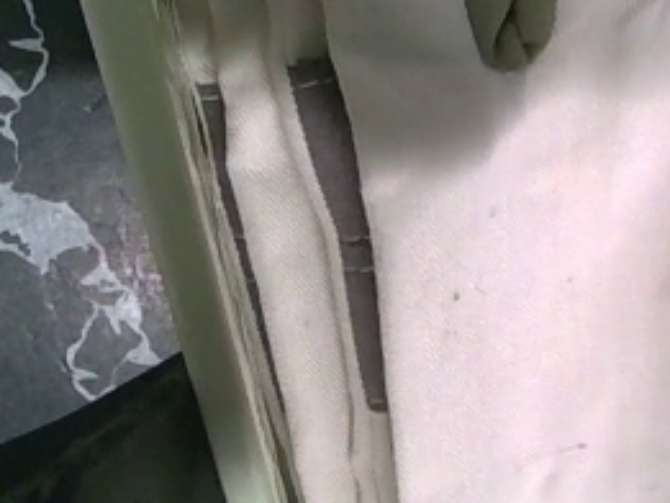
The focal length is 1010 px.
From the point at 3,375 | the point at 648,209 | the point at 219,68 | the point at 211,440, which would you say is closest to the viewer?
the point at 211,440

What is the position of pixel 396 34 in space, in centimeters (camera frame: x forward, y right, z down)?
(15.2, 0.9, -3.3)

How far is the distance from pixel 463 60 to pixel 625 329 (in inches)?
2.79

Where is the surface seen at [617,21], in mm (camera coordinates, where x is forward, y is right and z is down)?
(162, 47, -38)

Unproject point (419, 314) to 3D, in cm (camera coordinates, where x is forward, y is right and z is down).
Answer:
(17.5, 1.5, 1.1)

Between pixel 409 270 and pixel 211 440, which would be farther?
pixel 409 270

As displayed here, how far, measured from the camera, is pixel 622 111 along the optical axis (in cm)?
17.2

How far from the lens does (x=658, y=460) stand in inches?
8.34

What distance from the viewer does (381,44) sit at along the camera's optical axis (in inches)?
5.99

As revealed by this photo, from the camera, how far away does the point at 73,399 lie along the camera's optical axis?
22.1cm

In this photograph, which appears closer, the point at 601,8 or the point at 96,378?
the point at 601,8

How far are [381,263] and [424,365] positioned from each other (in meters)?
0.02

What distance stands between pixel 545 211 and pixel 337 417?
0.05m

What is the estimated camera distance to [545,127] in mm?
169

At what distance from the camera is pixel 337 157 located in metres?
0.16

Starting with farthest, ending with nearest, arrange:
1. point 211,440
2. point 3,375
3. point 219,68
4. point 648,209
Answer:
point 3,375
point 648,209
point 219,68
point 211,440

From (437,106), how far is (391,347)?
0.04 metres

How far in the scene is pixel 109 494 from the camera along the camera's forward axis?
10.6 centimetres

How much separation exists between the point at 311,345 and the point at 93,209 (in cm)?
5.5

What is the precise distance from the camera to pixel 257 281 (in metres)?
0.17

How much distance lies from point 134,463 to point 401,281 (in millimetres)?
69

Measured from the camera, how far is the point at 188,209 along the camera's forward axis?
0.391ft

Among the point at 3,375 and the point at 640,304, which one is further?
the point at 3,375
